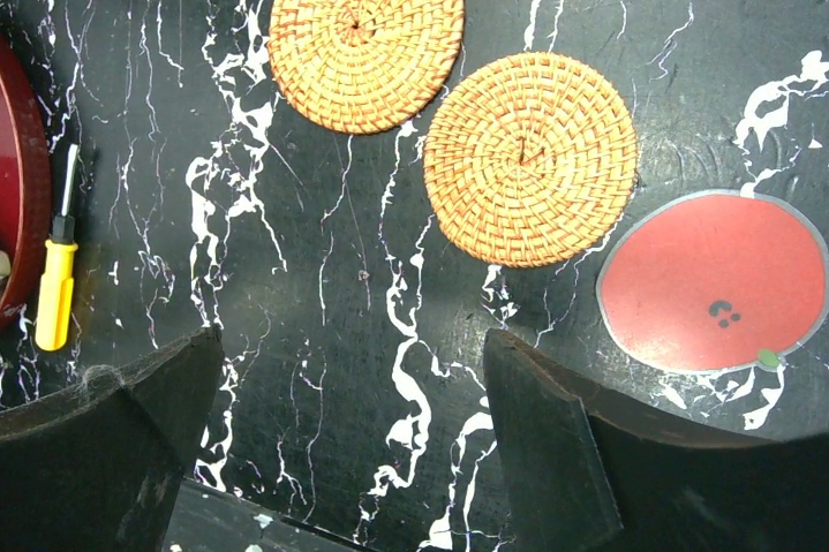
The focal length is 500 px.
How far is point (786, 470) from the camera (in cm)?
4.4
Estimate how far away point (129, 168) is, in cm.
32.6
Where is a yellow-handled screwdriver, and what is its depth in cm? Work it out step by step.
Position in the image: (55, 280)
Edge pixels: (49, 351), (72, 146)
Span in pixels = √((72 − 49)² + (351 − 146)²) = 206 px
Real span ≈ 14.6 cm
Depth = focal length × real span ÷ span in pixels = 500 × 14.6 ÷ 206 = 35.4 cm
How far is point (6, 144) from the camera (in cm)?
35.8
